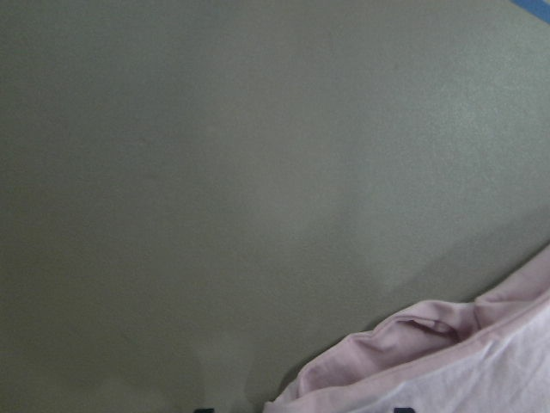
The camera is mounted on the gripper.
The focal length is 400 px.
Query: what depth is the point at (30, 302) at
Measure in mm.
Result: It's roughly 160 mm from the lens.
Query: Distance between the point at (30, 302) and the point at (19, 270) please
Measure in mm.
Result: Around 14 mm.
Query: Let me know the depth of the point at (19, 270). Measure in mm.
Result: Roughly 161 mm from the viewpoint.
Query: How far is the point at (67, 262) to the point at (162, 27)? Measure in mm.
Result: ~109 mm
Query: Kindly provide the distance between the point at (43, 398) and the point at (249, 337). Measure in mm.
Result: They're about 84 mm apart.
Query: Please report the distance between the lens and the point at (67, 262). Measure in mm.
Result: 163 mm or so.
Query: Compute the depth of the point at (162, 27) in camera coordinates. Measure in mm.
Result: Maybe 178 mm.
